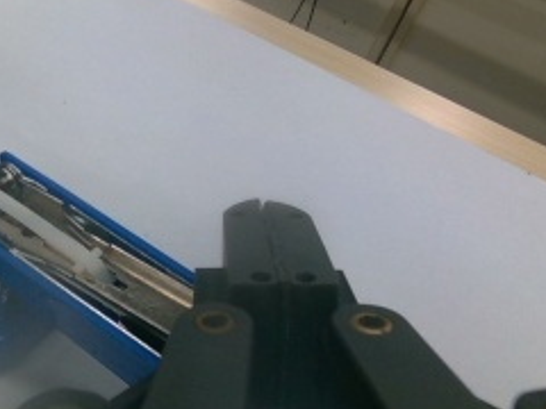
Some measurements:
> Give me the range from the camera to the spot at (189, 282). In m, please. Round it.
The spot at (189, 282) sits about 0.09 metres away.
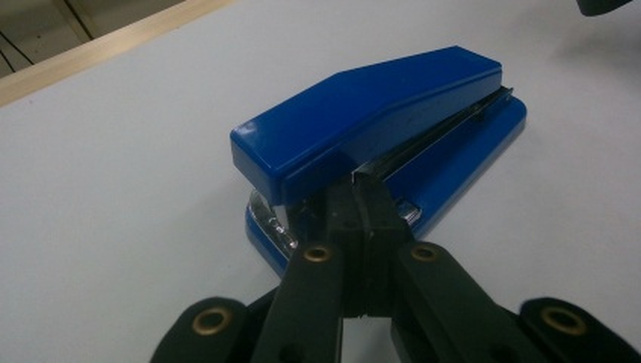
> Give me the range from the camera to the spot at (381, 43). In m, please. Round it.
The spot at (381, 43) sits about 0.22 metres away.
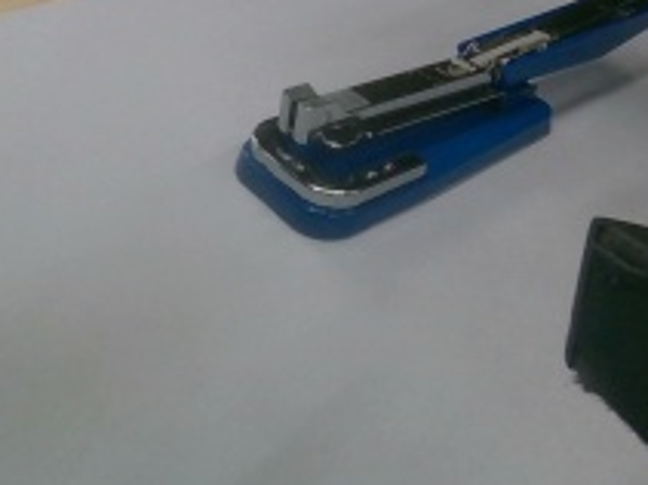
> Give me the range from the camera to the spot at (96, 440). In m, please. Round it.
The spot at (96, 440) sits about 0.16 metres away.
